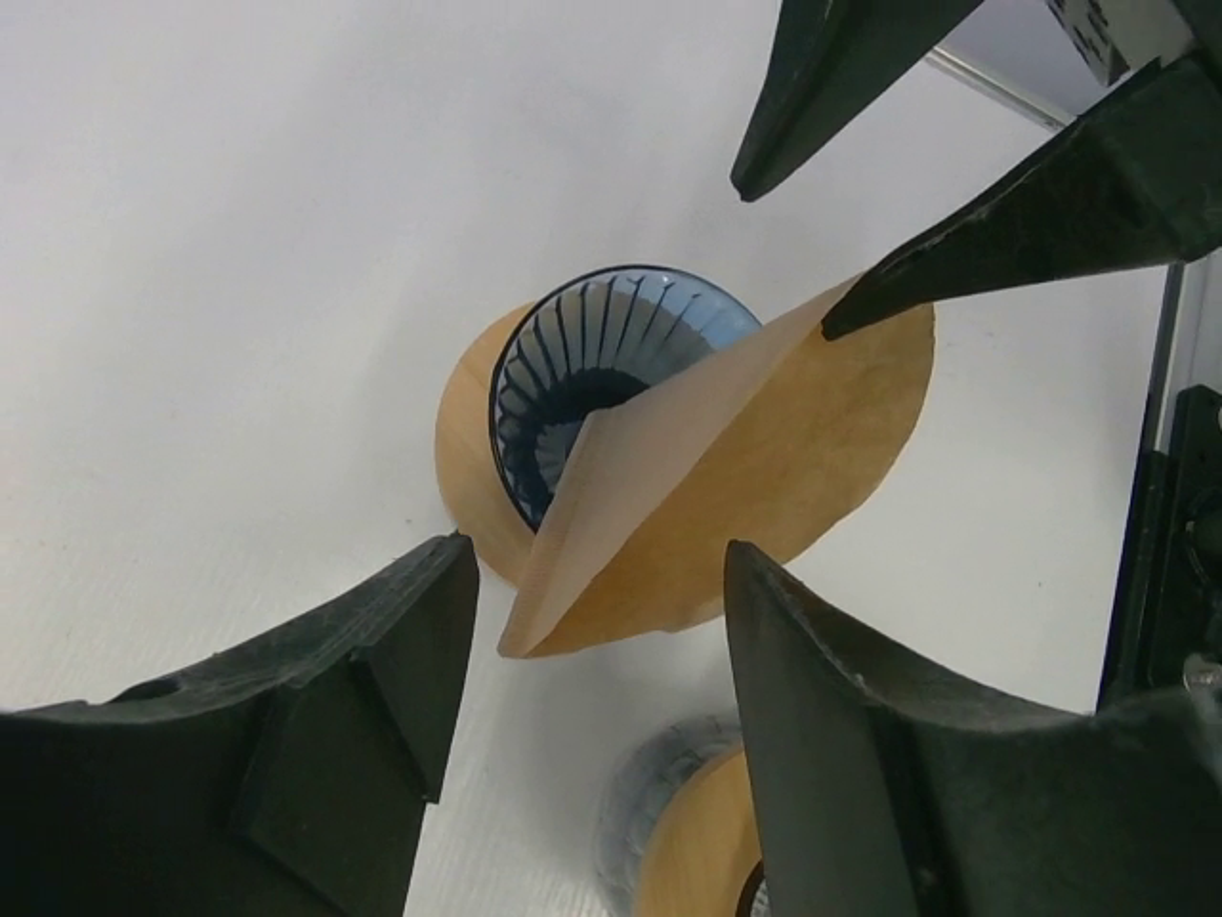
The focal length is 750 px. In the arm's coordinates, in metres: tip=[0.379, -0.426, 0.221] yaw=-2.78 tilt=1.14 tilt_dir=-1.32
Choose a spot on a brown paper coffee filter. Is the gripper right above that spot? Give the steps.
Brown paper coffee filter: at (757, 447)
Spot straight below the gripper: (571, 562)
Gap right in the picture ≈ 0.044 m
Gap up in the picture ≈ 0.029 m
Picture right, in the arm's axes = (cos(yaw), sin(yaw)) = (cos(-2.78), sin(-2.78)) = (-0.935, -0.354)
Picture up, in the arm's axes = (-sin(yaw), cos(yaw)) = (0.354, -0.935)
Move = gap right × picture right + gap up × picture up = 0.044 × (-0.935, -0.354) + 0.029 × (0.354, -0.935) = (-0.031, -0.043) m
Goal = tip + move = (0.379, -0.426) + (-0.031, -0.043) = (0.348, -0.469) m
Length of the move = √((-0.031)² + (-0.043)²) = 0.053 m
Lined up (within 0.02 m)? 0.053 ≥ 0.02, so no
